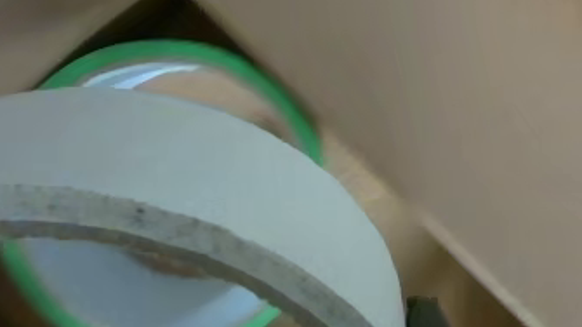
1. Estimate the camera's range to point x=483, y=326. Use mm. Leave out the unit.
219
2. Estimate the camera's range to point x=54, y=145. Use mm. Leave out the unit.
72
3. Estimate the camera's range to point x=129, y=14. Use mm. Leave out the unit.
167
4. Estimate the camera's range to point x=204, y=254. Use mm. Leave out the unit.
68
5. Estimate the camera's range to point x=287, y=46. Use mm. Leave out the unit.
112
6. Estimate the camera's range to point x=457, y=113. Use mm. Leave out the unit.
129
